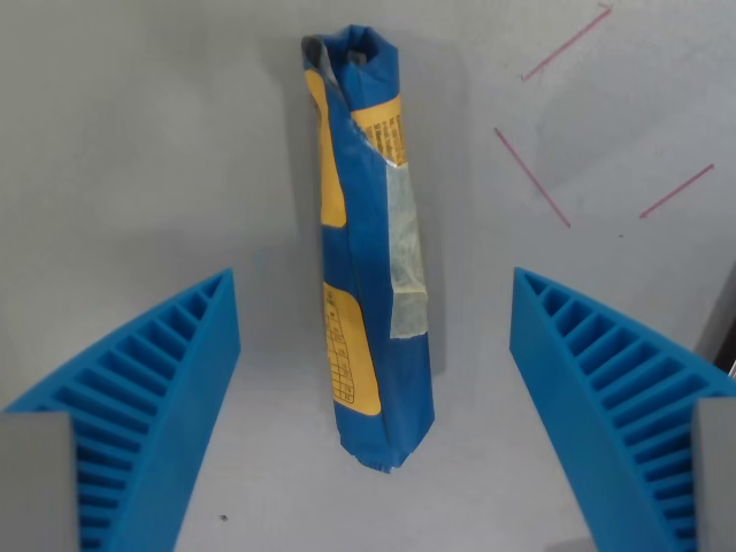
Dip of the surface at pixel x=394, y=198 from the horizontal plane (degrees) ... 29°
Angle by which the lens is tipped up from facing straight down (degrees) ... 23°
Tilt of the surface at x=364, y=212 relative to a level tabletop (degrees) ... 18°
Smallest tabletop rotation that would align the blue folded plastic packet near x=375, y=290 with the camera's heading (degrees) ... 5°
